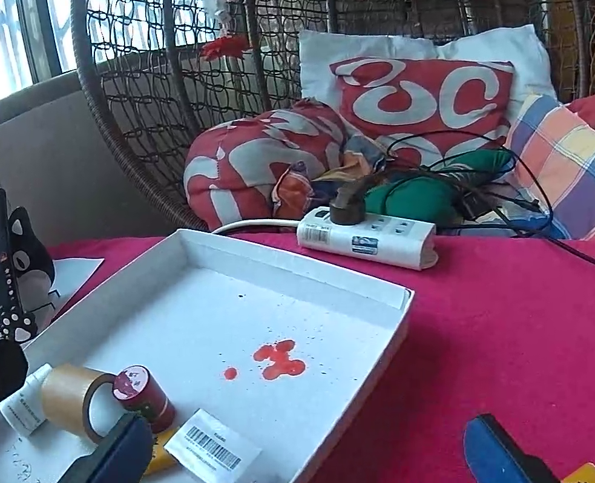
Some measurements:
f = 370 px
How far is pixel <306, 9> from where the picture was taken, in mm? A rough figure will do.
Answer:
793
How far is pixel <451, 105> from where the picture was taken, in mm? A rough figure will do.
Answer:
665
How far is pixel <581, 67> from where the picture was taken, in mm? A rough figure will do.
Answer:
545
